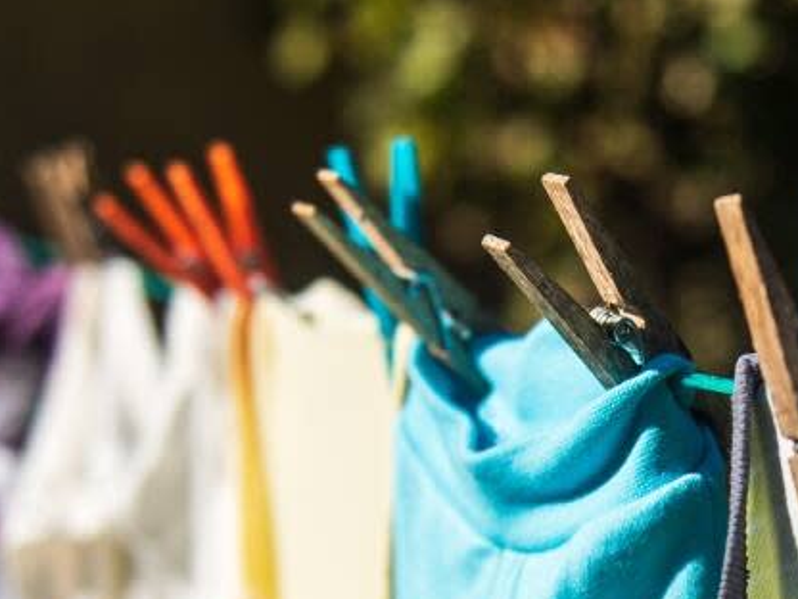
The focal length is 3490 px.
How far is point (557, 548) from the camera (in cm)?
99.4
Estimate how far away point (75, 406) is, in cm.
135.2
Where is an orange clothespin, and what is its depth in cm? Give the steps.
Pixel: (238, 212)
Endpoints: (215, 139), (263, 283)
Size in pixels = sqrt((263 - 215)^2 + (283 - 139)^2) = 152 px
Real size ≈ 5.1 cm
Distance from the camera = focal length * real size / size in pixels = 3490 * 5.1 / 152 = 117.1 cm
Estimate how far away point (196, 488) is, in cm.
127.0
